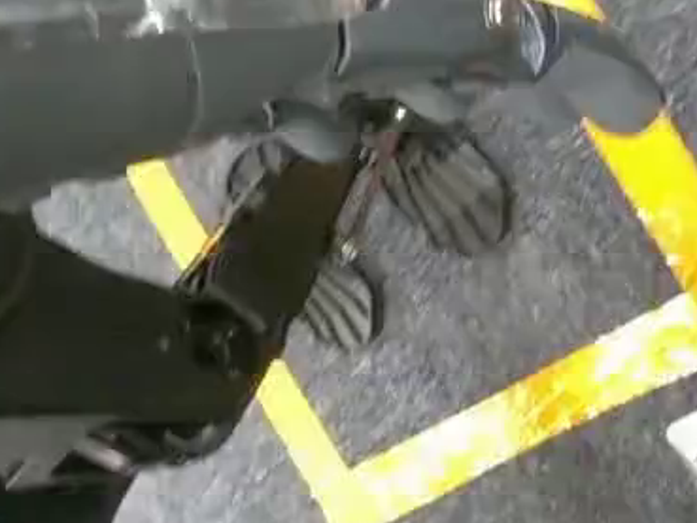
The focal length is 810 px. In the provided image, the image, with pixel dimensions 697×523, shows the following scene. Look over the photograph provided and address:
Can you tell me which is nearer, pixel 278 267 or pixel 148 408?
pixel 148 408

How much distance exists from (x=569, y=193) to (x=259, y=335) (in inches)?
13.94

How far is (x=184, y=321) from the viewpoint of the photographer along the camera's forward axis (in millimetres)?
447

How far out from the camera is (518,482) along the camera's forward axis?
804mm

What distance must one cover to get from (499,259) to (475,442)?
20.2 centimetres

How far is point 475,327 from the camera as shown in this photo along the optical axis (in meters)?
0.797

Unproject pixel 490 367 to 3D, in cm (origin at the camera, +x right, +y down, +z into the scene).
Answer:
(14.2, 10.6, 79.6)

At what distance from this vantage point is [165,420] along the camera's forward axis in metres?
0.410

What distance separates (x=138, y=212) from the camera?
42.12 inches

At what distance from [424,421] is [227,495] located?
36.1 centimetres

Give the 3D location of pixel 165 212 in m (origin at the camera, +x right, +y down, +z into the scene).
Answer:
(-0.222, -0.059, 1.047)

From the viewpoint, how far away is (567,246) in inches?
28.21

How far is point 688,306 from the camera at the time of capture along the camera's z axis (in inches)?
25.82

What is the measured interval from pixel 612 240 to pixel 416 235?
206 mm

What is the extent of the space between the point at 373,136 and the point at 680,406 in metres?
0.367

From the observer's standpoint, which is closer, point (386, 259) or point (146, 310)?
point (146, 310)

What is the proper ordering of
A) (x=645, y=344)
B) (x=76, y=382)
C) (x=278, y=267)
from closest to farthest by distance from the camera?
(x=76, y=382) < (x=278, y=267) < (x=645, y=344)

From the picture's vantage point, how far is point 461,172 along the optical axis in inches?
29.57

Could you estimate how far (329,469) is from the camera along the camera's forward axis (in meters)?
0.970

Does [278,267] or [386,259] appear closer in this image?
[278,267]

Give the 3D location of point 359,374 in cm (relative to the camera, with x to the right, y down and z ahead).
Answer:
(1.5, 12.7, 90.7)

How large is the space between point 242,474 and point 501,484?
0.391 m

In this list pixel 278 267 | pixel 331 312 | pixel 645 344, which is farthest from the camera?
pixel 331 312
